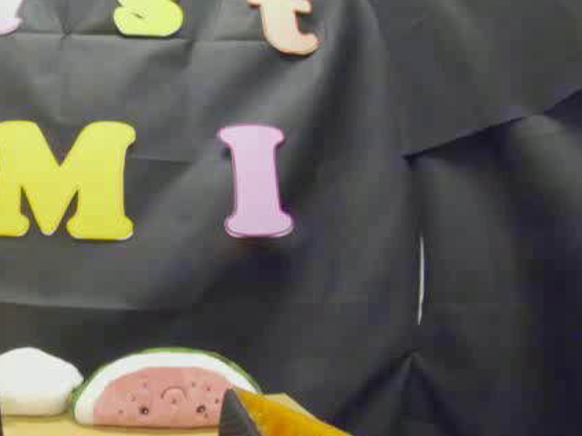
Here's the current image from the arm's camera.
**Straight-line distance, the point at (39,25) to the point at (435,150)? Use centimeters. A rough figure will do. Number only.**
112

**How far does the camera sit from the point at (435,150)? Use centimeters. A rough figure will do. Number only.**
110

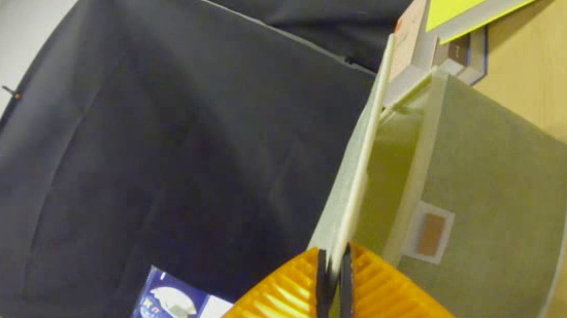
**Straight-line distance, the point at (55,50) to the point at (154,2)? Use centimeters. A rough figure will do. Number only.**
53

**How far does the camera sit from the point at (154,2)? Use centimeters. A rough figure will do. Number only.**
116

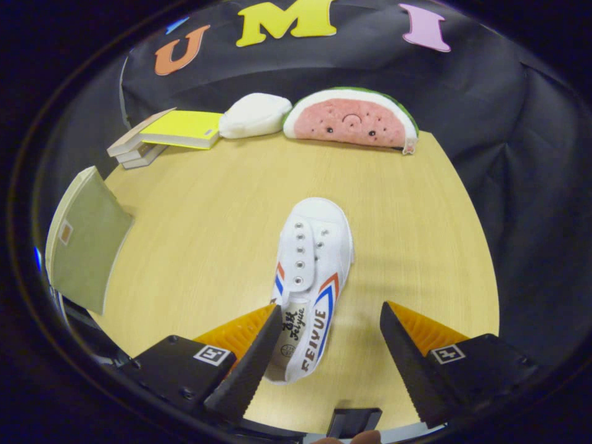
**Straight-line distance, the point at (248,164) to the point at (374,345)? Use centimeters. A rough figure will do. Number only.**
41

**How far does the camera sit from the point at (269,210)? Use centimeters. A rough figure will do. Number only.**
31

